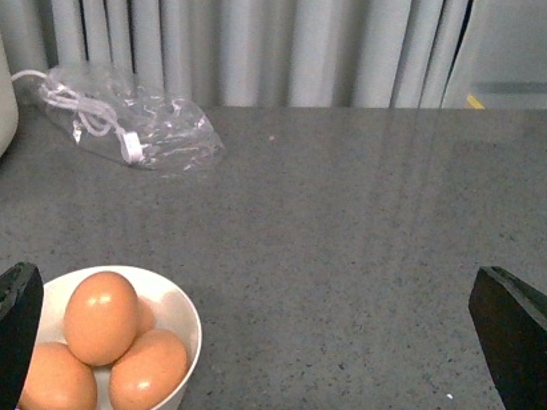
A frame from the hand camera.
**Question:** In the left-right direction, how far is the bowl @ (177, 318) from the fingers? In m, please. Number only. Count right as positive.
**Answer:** -0.026

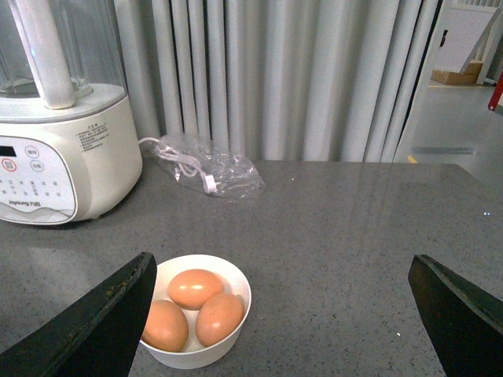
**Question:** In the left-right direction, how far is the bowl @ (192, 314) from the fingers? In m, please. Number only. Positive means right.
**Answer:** -0.070

